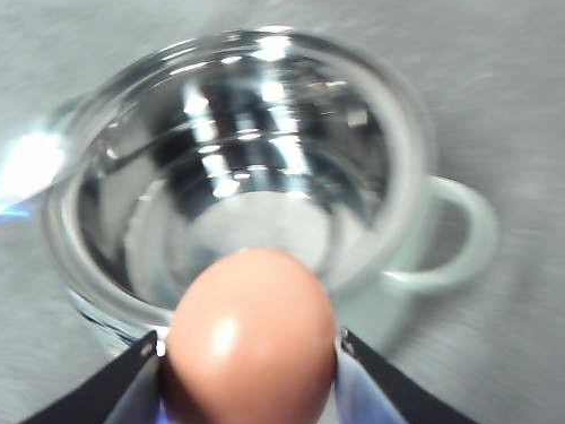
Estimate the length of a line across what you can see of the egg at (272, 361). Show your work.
True span ≈ 4.0 cm
Edge pixels: (164, 361), (335, 361)
Span in pixels = 335 - 164 = 171 px
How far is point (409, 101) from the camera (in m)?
0.310
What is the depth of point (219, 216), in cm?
44.7
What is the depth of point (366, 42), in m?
0.558
